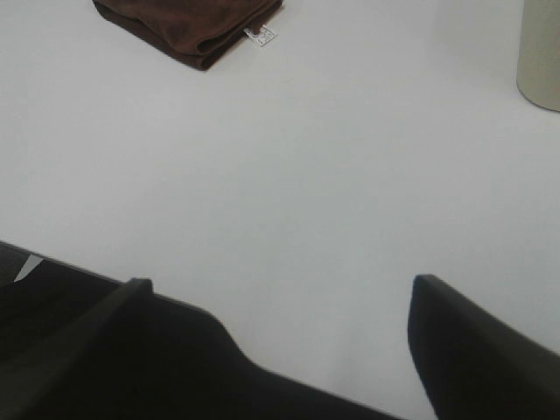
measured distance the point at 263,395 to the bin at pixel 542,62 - 36.2 cm
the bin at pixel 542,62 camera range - 38.9 cm
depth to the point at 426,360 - 11.0 cm
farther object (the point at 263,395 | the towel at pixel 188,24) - The towel at pixel 188,24
